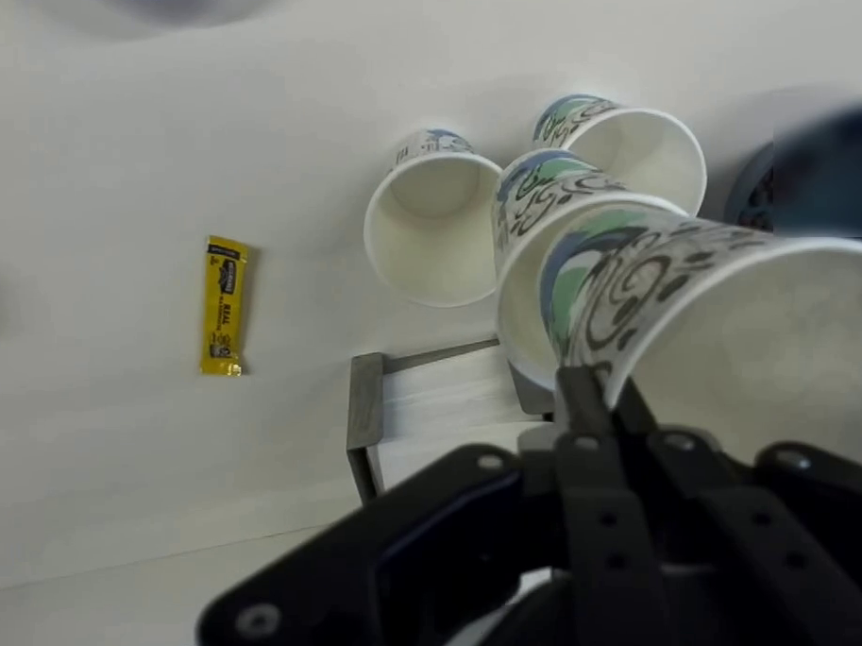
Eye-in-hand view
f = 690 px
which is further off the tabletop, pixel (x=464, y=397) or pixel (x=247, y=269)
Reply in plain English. It's pixel (x=464, y=397).
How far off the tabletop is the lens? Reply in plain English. The camera is at 45.3cm.
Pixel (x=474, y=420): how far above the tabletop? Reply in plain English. Its height is 8.2cm.
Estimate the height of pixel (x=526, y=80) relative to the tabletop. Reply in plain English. It's 0.0cm up.
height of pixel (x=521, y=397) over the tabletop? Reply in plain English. It's 7.7cm up.
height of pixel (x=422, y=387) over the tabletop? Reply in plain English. It's 4.3cm up.
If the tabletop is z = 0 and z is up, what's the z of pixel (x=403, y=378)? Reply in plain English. It's 3.1cm up.
